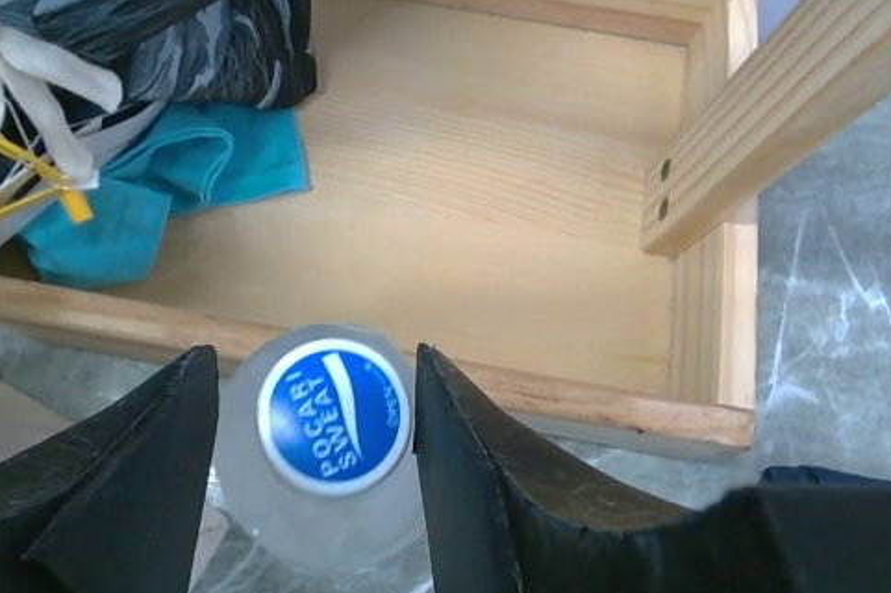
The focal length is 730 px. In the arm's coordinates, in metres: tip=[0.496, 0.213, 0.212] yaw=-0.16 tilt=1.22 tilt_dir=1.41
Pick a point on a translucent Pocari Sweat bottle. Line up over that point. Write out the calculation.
Translucent Pocari Sweat bottle: pixel (336, 423)
Spot straight below the gripper: (312, 366)
Error right in the image ~ 0.005 m
Error up in the image ~ -0.014 m
Image right, in the arm's axes = (cos(yaw), sin(yaw)) = (cos(-0.16), sin(-0.16)) = (0.987, -0.159)
Image up, in the arm's axes = (-sin(yaw), cos(yaw)) = (0.159, 0.987)
Move = error right * image right + error up * image up = 0.005 * (0.987, -0.159) + (-0.014) * (0.159, 0.987) = (0.003, -0.015) m
Goal = tip + move = (0.496, 0.213) + (0.003, -0.015) = (0.499, 0.198) m
Distance to move = sqrt(0.003**2 + (-0.015)**2) = 0.015 m
Already lined up (within 0.02 m)? 0.015 < 0.02, so yes
